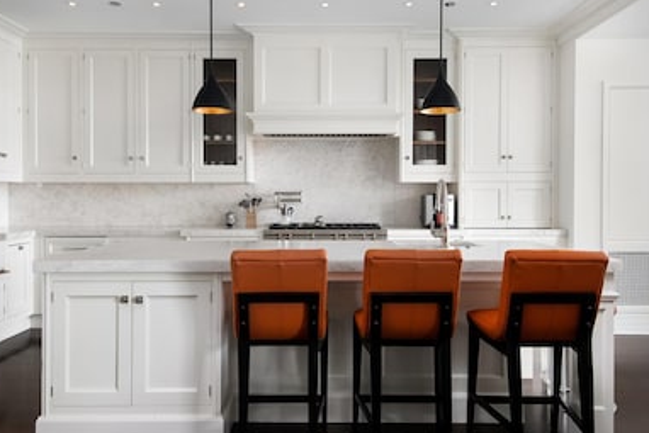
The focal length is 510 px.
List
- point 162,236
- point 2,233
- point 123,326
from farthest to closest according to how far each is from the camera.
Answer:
1. point 162,236
2. point 2,233
3. point 123,326

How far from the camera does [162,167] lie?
4.96 metres

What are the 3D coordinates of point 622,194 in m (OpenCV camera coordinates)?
(2.69, -0.20, 4.48)

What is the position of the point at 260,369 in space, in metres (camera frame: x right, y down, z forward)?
(-0.33, 0.80, 2.72)

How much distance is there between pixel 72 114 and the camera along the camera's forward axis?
196 inches

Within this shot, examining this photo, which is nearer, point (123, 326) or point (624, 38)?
point (123, 326)

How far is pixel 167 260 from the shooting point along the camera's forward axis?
2.50 m

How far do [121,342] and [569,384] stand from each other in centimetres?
231

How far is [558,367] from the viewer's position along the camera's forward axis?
2508 mm

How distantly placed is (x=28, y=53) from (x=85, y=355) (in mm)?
3629

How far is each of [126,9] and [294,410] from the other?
3502 millimetres

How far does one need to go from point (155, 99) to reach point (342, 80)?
5.82ft

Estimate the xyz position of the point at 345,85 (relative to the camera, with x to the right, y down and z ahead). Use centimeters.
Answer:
(20, -120, 468)

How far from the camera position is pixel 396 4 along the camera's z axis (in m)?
4.10

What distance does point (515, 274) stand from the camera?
2098mm

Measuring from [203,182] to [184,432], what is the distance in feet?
9.41

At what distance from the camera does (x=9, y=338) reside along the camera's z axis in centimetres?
461

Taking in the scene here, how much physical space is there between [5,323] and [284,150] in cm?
288

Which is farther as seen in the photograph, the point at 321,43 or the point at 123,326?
the point at 321,43

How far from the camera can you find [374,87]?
468 cm

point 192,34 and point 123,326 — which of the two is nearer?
point 123,326

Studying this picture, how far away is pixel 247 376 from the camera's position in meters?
2.20

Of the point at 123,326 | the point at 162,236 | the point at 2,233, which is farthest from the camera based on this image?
the point at 162,236
